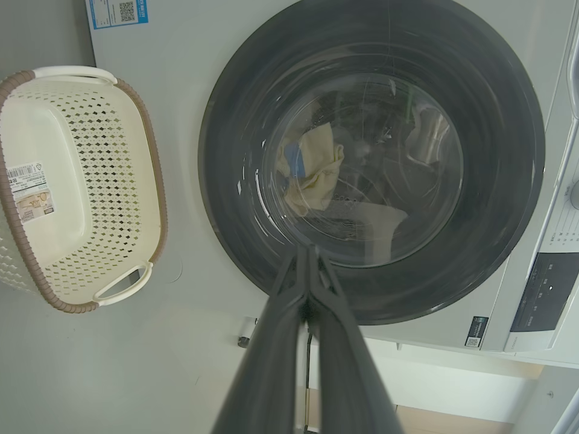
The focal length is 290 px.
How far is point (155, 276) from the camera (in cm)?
61.2
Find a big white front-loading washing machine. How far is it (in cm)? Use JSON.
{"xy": [467, 100], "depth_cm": 39.4}
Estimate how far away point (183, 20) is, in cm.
43.0
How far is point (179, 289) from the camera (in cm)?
61.1
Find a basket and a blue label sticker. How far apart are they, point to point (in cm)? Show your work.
Basket: pixel (46, 139), depth ≈ 43.6 cm
Blue label sticker: pixel (105, 18), depth ≈ 44.9 cm
Offset across the image ≈ 21.2 cm
Depth offset = 44.9 - 43.6 = 1.3 cm
Total distance = √(offset across the image² + depth offset²) = √(21.2² + 1.3²) = 21.2 cm
